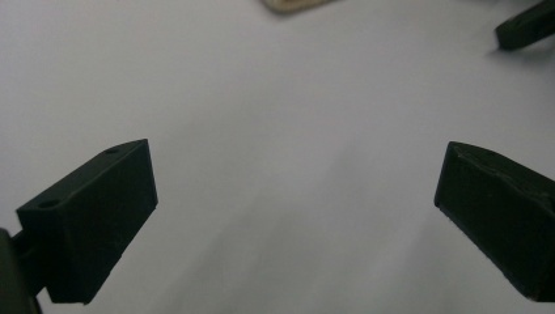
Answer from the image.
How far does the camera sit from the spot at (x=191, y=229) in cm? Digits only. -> 14.1
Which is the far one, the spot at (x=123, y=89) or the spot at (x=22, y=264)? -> spot at (x=123, y=89)
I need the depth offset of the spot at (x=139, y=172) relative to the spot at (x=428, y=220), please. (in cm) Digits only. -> -6.5
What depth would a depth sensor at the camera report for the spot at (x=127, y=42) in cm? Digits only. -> 21.1
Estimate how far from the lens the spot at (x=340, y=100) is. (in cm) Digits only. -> 17.9
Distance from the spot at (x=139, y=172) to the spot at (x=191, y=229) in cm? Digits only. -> 7.3
